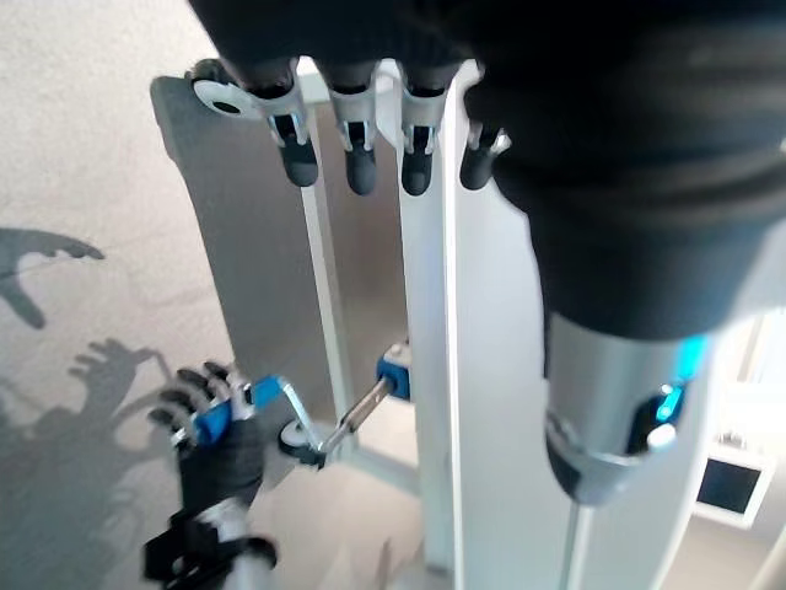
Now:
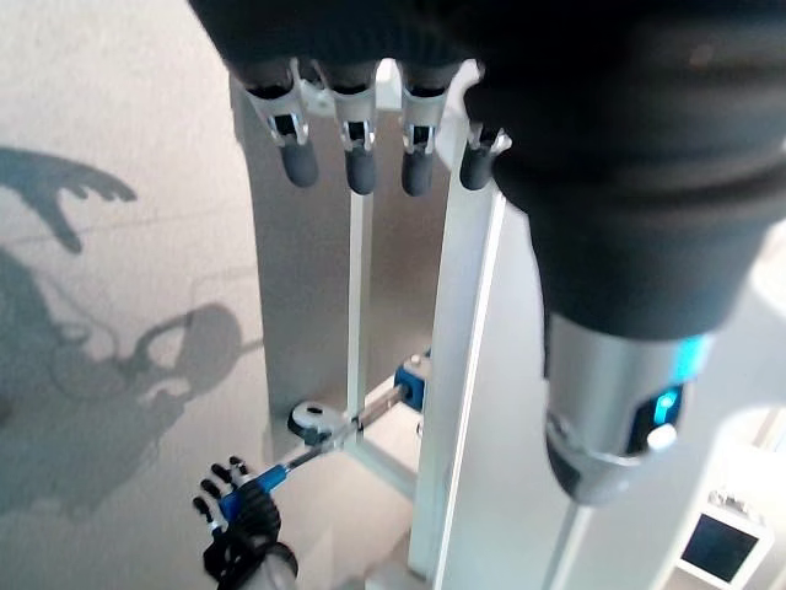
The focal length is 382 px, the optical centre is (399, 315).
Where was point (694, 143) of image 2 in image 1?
on the gripper
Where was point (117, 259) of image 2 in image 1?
[55, 301]
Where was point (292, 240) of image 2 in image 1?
[248, 253]
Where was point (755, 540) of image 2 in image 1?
[759, 472]
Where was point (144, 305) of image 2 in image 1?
[95, 346]
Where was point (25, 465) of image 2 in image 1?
out of view
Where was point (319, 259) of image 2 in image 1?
[280, 270]
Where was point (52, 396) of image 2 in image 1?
[9, 461]
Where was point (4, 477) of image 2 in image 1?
out of view
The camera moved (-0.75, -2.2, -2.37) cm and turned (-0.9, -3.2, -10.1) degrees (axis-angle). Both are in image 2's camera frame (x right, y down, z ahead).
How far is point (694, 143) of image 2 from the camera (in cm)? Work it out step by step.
Same point in image 1: it moves with the camera, so can't triangulate
Depth: about 4.8 cm
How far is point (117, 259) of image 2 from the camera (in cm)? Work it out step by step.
Same point in image 1: (55, 301)
Lens distortion: small
Corrected for the turn = (55, 301) rotated by (0.9, 3.2, 10.1) degrees = (99, 240)
Shift in y = 240 - 259 = -19 px
Pixels from centre = 240 - 315 = -75 px
Depth = (focal length * move down - pixels from centre * move ahead) / shift = (382 * (-2.2) - (-75) * (-2.37)) / (-19) = (-840.4 - 177.75) / (-19) = -1018.15 / (-19) = 53.6 cm
